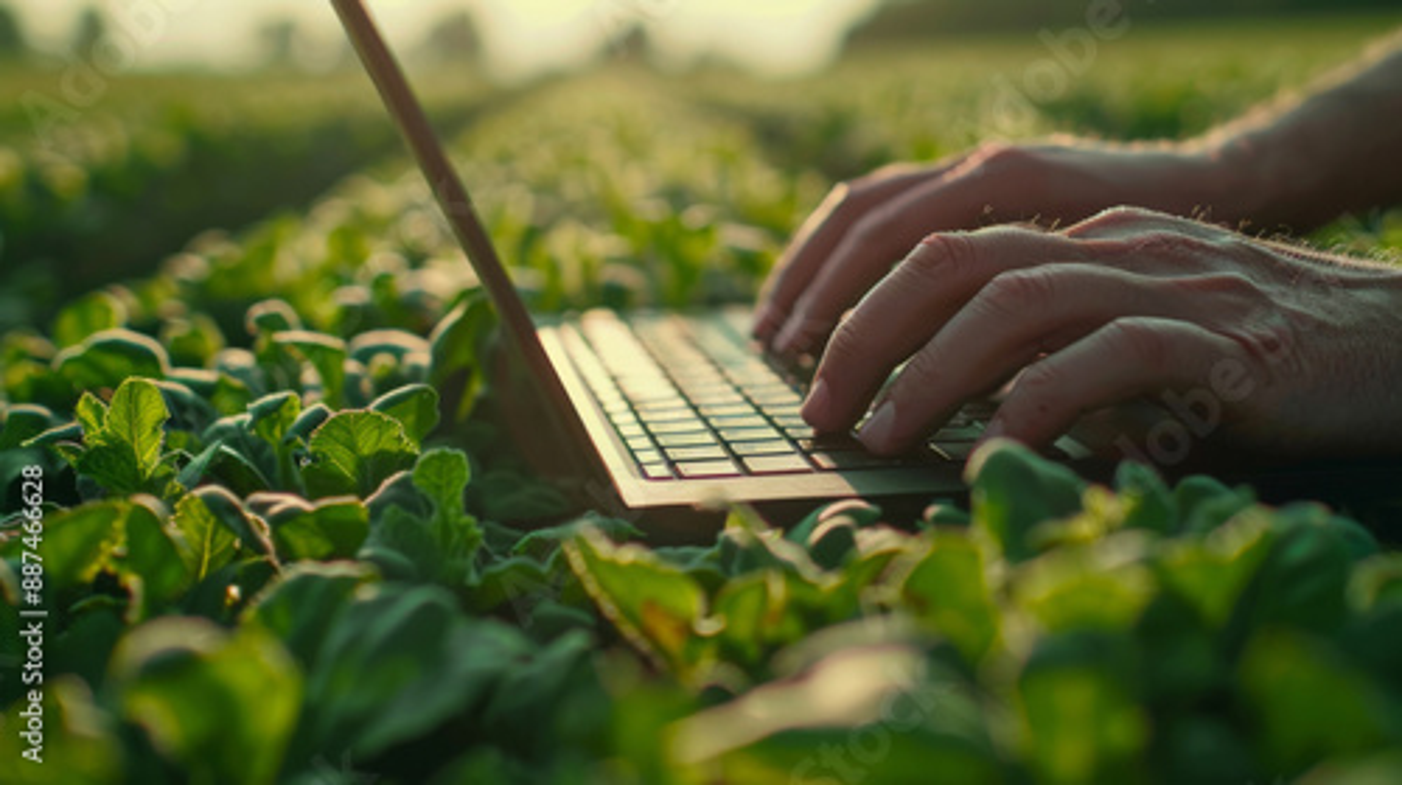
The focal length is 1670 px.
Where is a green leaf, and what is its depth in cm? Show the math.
Location: (399, 671)
Edge pixels: (304, 719), (497, 623)
Size in the image = √((497 - 304)² + (719 - 623)²) = 216 px
Actual size ≈ 6.0 cm
Distance from the camera = focal length · actual size / size in the image = 1670 · 6.0 / 216 = 46.4 cm
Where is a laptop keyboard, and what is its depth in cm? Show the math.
Location: (719, 402)
Edge pixels: (573, 357), (960, 458)
Size in the image = √((960 - 573)² + (458 - 357)²) = 400 px
Actual size ≈ 18.4 cm
Distance from the camera = focal length · actual size / size in the image = 1670 · 18.4 / 400 = 76.8 cm
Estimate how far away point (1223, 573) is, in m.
0.444
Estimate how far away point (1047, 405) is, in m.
0.612
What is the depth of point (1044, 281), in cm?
63.8
